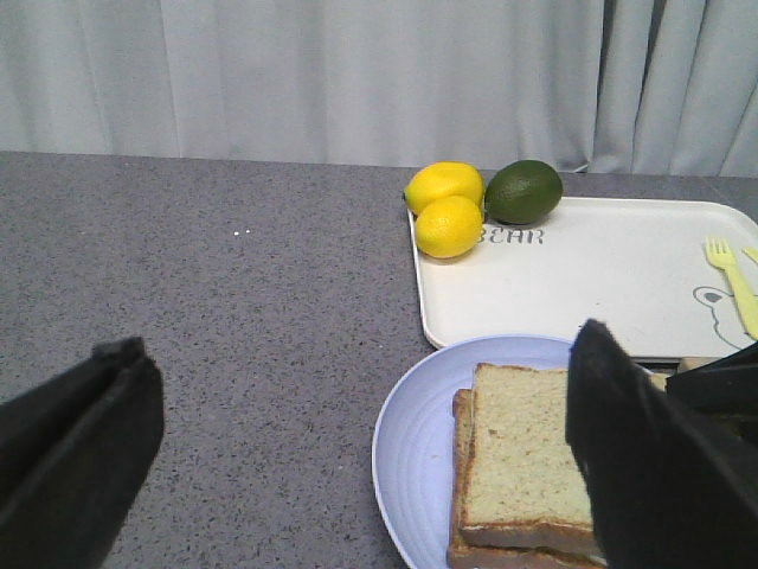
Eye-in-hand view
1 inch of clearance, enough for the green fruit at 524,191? no
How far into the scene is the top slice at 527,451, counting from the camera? 13.7 inches
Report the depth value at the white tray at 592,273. 22.3 inches
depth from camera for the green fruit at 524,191 23.4 inches
